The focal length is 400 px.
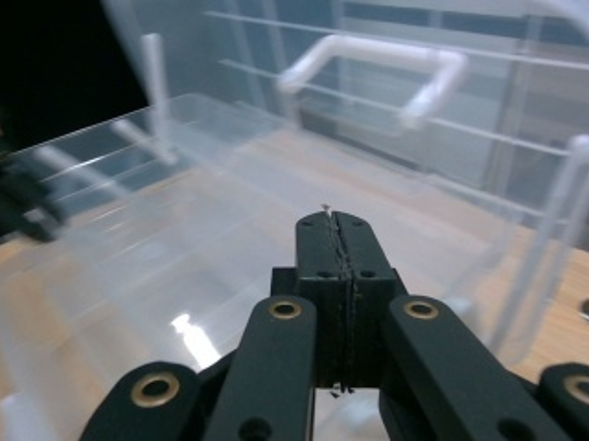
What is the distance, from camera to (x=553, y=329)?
0.358m

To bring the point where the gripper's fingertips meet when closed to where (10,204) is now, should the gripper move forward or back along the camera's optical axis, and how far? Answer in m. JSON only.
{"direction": "forward", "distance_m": 0.089}

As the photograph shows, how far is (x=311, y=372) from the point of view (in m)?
0.060

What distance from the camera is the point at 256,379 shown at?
57 millimetres

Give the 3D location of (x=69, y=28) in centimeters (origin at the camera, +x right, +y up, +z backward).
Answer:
(-33.5, 28.6, -59.1)

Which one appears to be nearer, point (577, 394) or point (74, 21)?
point (577, 394)

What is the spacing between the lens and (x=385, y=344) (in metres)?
0.080

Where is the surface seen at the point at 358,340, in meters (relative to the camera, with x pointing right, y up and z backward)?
(0.013, -0.025, -0.084)

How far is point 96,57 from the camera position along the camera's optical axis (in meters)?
0.634

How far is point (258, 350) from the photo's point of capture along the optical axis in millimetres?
63

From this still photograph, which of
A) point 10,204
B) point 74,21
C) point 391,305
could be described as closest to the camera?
point 391,305

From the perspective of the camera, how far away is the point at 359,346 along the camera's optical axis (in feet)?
0.275

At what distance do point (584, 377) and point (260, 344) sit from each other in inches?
1.93

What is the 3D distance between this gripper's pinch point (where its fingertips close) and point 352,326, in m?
0.033

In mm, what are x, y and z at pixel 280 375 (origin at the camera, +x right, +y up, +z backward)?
(-2, -23, -58)

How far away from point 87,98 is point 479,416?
729mm

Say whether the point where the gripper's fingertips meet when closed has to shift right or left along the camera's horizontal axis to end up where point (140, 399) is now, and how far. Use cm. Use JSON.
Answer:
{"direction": "left", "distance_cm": 3.1}

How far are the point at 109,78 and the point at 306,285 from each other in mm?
701

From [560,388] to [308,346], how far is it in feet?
0.121

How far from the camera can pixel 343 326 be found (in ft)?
0.273

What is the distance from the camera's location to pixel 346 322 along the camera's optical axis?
0.272 feet

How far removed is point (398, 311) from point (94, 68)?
2.322 ft

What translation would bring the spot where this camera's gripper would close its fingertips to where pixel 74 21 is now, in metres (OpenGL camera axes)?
(-0.337, 0.305, -0.481)

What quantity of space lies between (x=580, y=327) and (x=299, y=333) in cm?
39.8

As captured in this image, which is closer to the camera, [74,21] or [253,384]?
[253,384]

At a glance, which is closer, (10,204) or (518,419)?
(518,419)

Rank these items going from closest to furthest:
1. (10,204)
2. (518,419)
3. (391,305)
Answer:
(518,419) < (391,305) < (10,204)
